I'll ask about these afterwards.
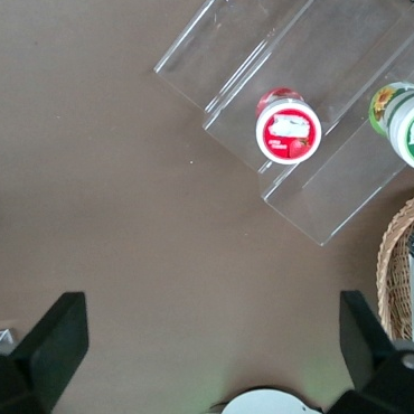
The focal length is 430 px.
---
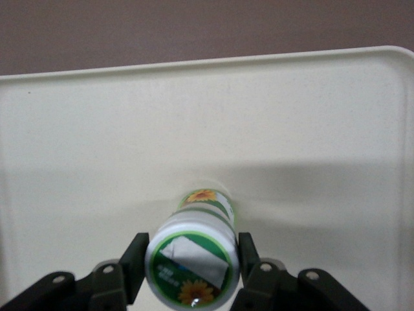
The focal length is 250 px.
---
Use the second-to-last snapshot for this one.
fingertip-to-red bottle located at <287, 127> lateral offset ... right: 4.6 centimetres
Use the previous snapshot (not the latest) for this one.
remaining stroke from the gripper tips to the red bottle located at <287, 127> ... 21.6 centimetres
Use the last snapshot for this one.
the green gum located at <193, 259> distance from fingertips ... 2.2 centimetres
